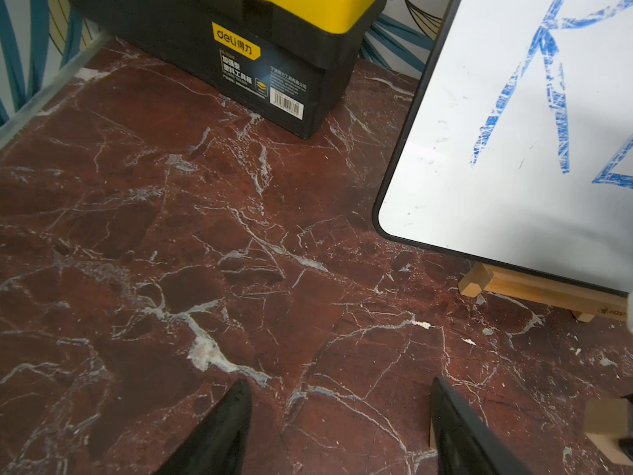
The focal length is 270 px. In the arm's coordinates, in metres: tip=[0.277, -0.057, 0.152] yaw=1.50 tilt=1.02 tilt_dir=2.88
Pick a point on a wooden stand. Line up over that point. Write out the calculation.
Wooden stand: pixel (590, 303)
Spot straight below the gripper: (287, 395)
Error right in the picture ≈ 0.283 m
Error up in the picture ≈ 0.073 m
Picture right, in the arm's axes = (cos(yaw), sin(yaw)) = (cos(1.50), sin(1.50)) = (0.071, 0.997)
Picture up, in the arm's axes = (-sin(yaw), cos(yaw)) = (-0.997, 0.071)
Move = error right × picture right + error up × picture up = 0.283 × (0.071, 0.997) + 0.073 × (-0.997, 0.071) = (-0.053, 0.287) m
Goal = tip + move = (0.277, -0.057) + (-0.053, 0.287) = (0.224, 0.230) m
Length of the move = √((-0.053)² + 0.287²) = 0.292 m
Lined up already (within 0.02 m)? 0.292 ≥ 0.02, so no
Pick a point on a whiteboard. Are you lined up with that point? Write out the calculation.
Whiteboard: pixel (555, 167)
Spot straight below the gripper: (287, 395)
Error right in the picture ≈ 0.176 m
Error up in the picture ≈ 0.144 m
Picture right, in the arm's axes = (cos(yaw), sin(yaw)) = (cos(1.50), sin(1.50)) = (0.071, 0.997)
Picture up, in the arm's axes = (-sin(yaw), cos(yaw)) = (-0.997, 0.071)
Move = error right × picture right + error up × picture up = 0.176 × (0.071, 0.997) + 0.144 × (-0.997, 0.071) = (-0.131, 0.186) m
Goal = tip + move = (0.277, -0.057) + (-0.131, 0.186) = (0.146, 0.129) m
Length of the move = √((-0.131)² + 0.186²) = 0.228 m
Lined up (within 0.02 m)? 0.228 ≥ 0.02, so no
